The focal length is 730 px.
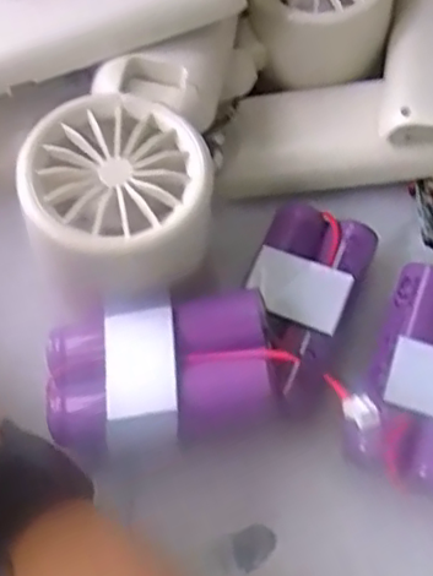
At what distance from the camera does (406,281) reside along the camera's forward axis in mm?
236

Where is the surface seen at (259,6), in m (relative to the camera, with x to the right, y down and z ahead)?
(0.016, -0.102, 0.255)

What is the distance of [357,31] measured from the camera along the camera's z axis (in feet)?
0.851

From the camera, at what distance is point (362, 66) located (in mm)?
275

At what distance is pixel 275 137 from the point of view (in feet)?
0.874

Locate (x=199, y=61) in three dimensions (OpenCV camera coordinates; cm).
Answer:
(-0.6, -7.6, 23.9)

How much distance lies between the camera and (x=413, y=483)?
0.706ft

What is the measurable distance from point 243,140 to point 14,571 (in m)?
0.166

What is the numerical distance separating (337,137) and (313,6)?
48mm

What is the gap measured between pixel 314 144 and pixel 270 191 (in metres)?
0.025

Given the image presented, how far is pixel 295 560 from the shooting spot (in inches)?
8.47

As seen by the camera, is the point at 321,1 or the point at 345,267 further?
the point at 321,1

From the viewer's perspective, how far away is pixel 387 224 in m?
0.261

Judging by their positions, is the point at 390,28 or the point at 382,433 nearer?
the point at 382,433

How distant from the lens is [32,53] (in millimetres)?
234

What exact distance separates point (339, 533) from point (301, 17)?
171 mm

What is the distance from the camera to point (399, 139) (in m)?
0.249

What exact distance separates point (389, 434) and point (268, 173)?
0.101m

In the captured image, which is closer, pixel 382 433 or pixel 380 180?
pixel 382 433

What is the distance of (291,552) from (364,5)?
0.182 metres

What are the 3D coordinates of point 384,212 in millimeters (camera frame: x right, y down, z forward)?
(61, -27, 262)
